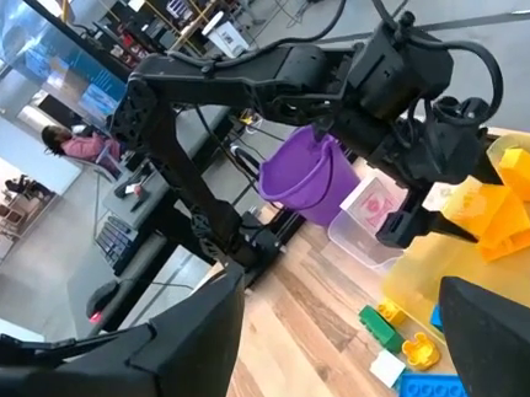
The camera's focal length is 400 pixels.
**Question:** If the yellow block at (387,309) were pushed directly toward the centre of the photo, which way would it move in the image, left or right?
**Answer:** left

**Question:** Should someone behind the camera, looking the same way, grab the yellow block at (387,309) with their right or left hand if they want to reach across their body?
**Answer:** left

